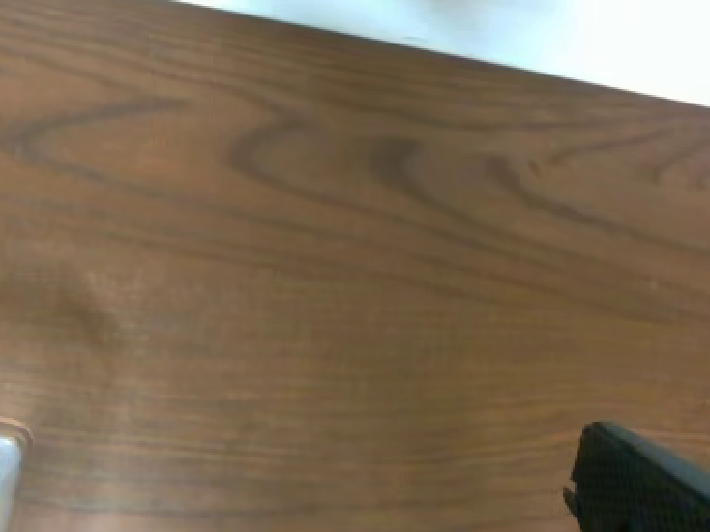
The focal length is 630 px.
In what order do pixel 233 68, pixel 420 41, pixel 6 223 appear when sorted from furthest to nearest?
pixel 420 41, pixel 233 68, pixel 6 223

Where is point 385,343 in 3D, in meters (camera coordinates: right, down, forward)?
(0.017, 0.046, 0.387)

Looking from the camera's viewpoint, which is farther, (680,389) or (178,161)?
(680,389)

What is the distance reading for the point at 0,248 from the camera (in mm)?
331

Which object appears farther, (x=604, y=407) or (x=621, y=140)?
(x=621, y=140)

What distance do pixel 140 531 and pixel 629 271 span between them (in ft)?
1.13

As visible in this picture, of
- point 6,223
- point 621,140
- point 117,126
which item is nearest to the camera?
point 6,223

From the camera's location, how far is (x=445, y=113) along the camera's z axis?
0.42 meters

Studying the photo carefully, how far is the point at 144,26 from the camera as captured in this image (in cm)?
37.1

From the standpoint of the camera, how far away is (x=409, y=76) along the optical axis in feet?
1.36

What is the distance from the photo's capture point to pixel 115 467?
13.15 inches

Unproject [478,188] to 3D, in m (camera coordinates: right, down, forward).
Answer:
(0.078, -0.050, 0.419)

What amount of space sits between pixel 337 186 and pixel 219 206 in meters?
0.07

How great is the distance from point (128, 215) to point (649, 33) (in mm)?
324

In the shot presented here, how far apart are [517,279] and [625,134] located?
0.13 metres

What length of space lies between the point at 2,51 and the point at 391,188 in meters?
0.25

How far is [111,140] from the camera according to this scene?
1.168ft

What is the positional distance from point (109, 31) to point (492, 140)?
0.25m

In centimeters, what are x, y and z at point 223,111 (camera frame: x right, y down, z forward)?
(-8.2, -9.6, 37.8)

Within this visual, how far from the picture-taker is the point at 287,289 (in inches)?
14.74

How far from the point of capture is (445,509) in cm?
38.4

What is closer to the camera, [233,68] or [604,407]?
[233,68]

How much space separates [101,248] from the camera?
347mm
